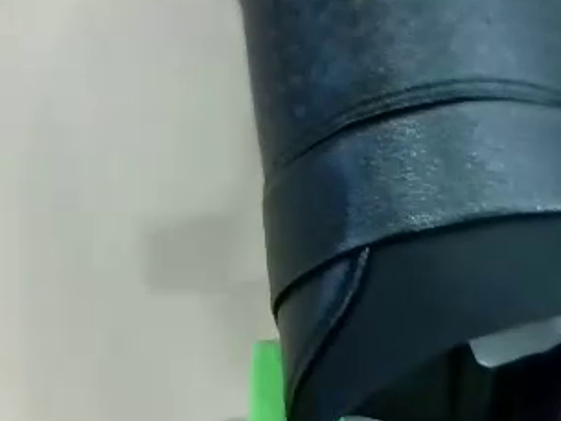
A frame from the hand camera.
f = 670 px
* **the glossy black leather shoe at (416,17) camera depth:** 11.5 cm
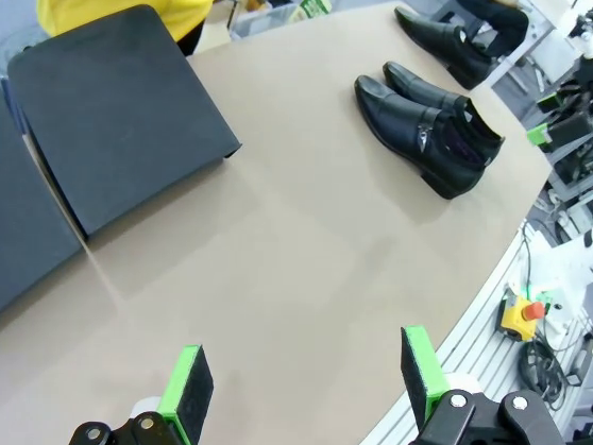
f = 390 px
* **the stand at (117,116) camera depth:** 40.0 cm
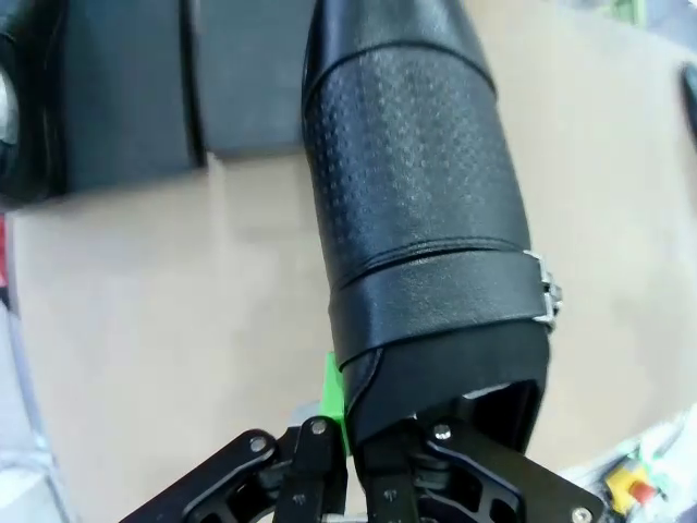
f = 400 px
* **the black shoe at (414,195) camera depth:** 10.3 cm
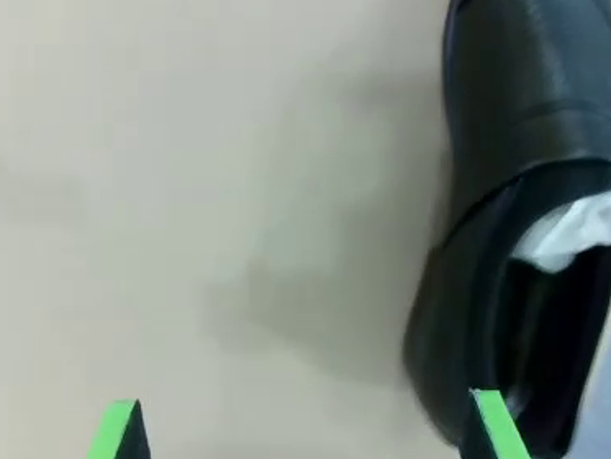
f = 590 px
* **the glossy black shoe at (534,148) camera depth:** 20.3 cm
